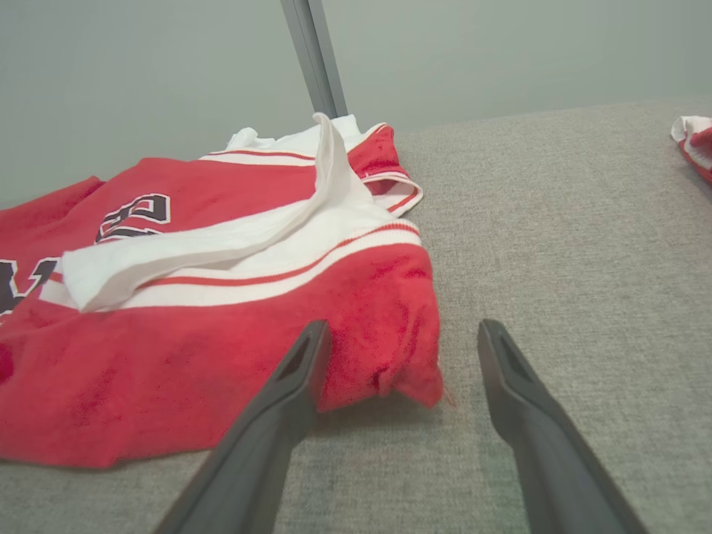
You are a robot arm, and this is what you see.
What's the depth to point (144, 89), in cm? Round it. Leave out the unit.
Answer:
68
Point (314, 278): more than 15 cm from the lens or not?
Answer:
No
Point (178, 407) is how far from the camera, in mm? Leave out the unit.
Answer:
117
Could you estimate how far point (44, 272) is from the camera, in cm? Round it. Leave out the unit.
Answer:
22
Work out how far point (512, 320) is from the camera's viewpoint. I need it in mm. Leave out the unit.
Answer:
129
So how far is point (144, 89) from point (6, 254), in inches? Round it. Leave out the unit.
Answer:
21
